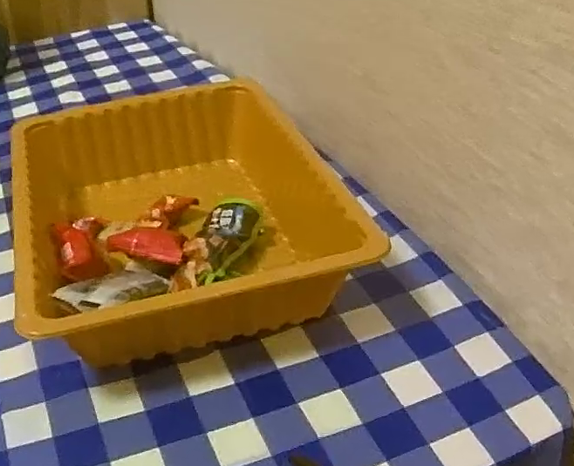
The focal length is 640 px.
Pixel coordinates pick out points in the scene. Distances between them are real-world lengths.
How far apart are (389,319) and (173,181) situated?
23.4 centimetres

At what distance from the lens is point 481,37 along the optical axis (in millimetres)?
377

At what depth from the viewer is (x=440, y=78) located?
42.6 centimetres

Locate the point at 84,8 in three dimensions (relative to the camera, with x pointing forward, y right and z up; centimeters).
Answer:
(87.9, -27.7, 33.4)

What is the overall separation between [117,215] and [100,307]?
17.5 cm

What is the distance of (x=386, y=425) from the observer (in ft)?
1.16

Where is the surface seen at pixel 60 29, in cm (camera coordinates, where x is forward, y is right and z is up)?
(87.7, -31.3, 30.4)

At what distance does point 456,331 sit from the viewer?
0.41 m

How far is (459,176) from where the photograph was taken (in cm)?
43.9

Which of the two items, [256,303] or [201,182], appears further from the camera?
[201,182]

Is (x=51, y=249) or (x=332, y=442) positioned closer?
(x=332, y=442)

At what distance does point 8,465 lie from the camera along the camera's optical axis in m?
0.32

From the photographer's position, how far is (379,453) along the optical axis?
1.109 feet

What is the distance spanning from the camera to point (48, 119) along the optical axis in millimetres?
520

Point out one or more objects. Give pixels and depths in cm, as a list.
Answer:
- snacks (155, 249): 41.8 cm

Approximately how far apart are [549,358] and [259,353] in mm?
188

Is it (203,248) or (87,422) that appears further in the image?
(203,248)

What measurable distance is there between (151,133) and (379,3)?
0.744 feet
